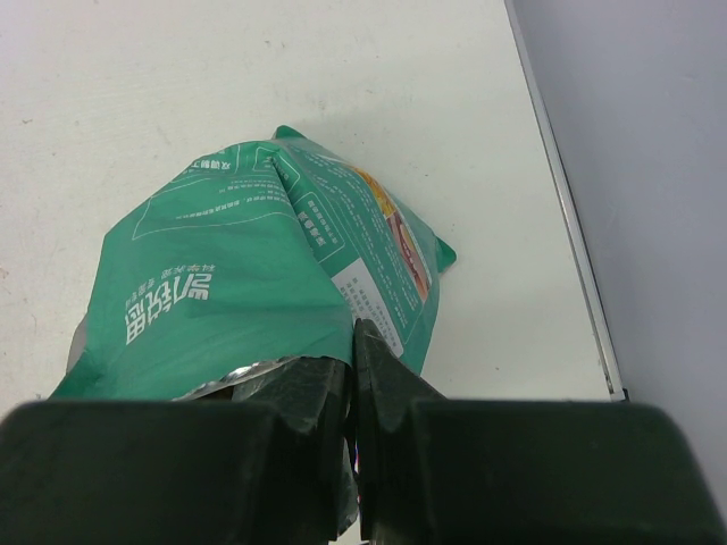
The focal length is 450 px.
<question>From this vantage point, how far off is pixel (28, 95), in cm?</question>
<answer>44.7 cm</answer>
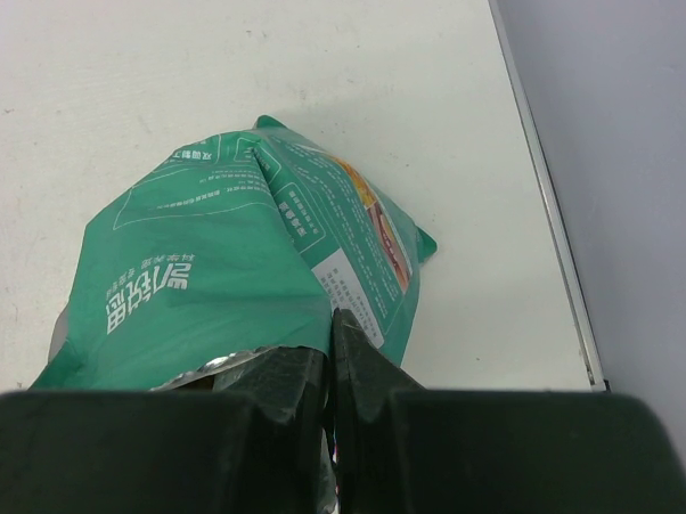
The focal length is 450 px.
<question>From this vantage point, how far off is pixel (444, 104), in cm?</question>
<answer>49.7 cm</answer>
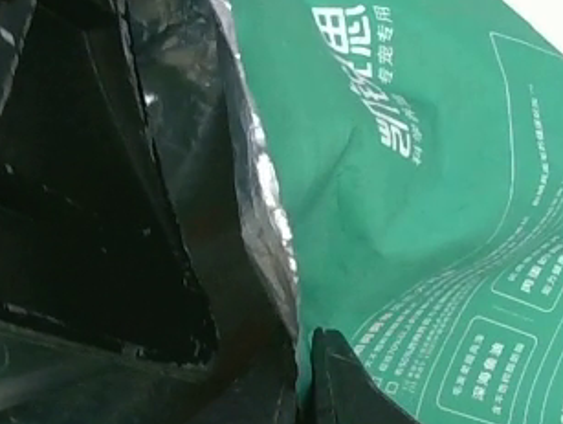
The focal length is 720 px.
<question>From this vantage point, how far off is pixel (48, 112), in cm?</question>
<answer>14.0 cm</answer>
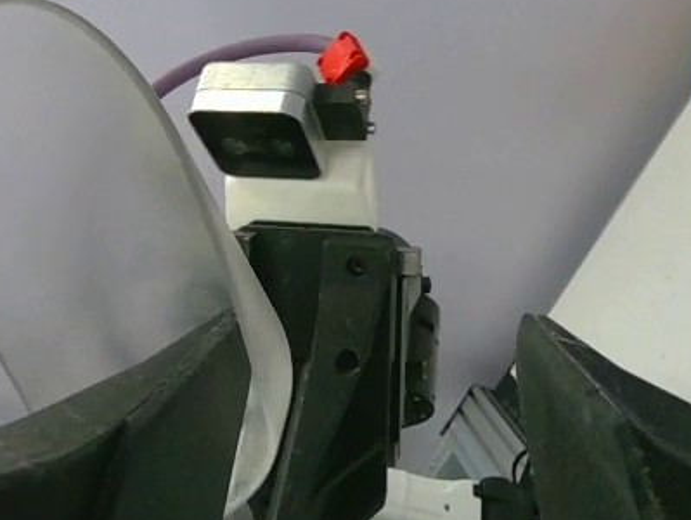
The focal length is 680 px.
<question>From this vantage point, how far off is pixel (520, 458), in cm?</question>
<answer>83.6 cm</answer>
